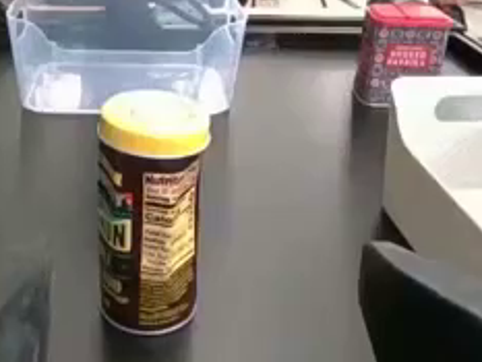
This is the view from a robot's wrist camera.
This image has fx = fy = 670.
| approx. length of the yellow-lidded spice jar located at 154,129 | 11.8cm |
| width across the yellow-lidded spice jar located at 154,129 | 4.5cm |
| depth to the yellow-lidded spice jar located at 154,129 | 28.7cm |
